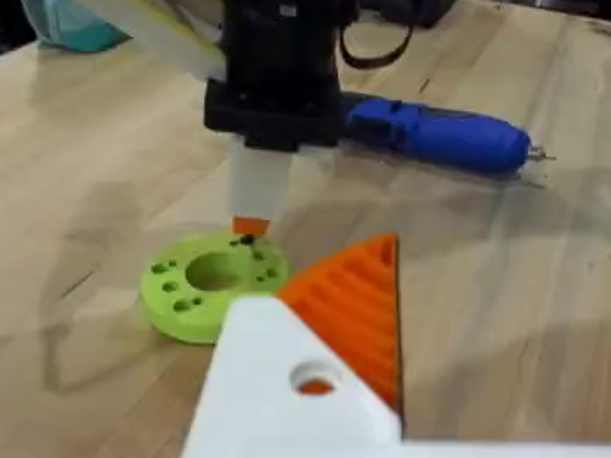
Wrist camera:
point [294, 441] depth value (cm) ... 11.8
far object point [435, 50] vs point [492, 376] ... point [435, 50]
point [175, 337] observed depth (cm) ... 39.4
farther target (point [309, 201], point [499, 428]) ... point [309, 201]
